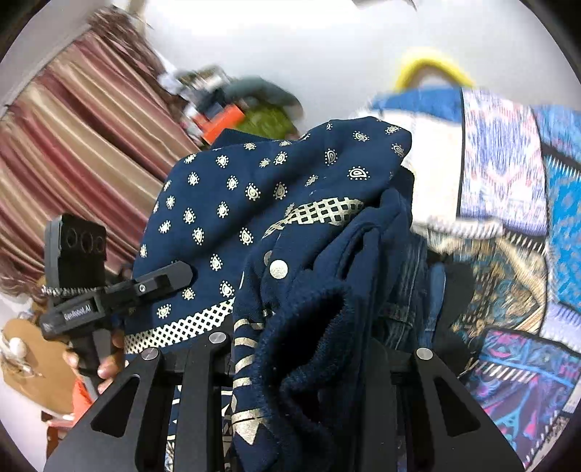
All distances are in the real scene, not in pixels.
point (139, 190) / point (252, 57) distance ... 118.6 centimeters
distance camera to point (139, 190) ... 130.4 centimeters
point (328, 101) camera range ... 118.4 centimeters
point (109, 181) depth value ... 117.6 centimeters
point (252, 57) farther than point (340, 52) by ... 24.4 centimeters
distant one of point (118, 91), point (178, 73) ... point (178, 73)
